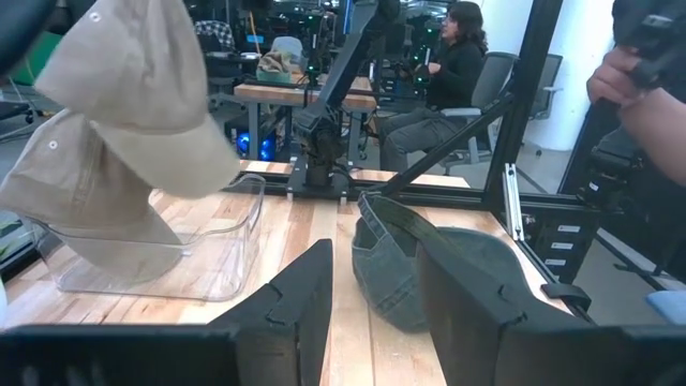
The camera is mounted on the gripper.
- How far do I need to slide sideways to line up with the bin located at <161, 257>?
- 22.6cm to the left.
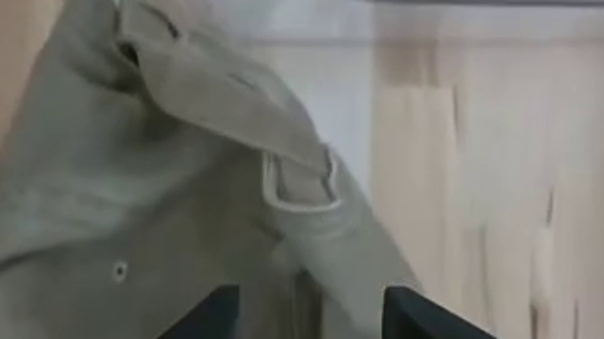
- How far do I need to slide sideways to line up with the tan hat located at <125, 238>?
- 5.8cm to the left.
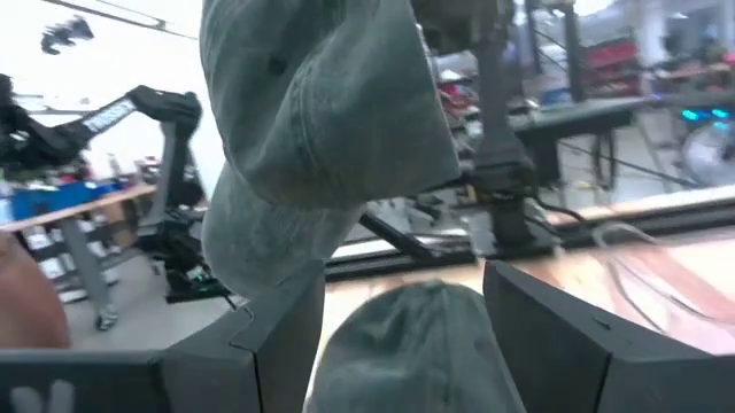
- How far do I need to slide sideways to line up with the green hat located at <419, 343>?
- 2.5cm to the right.
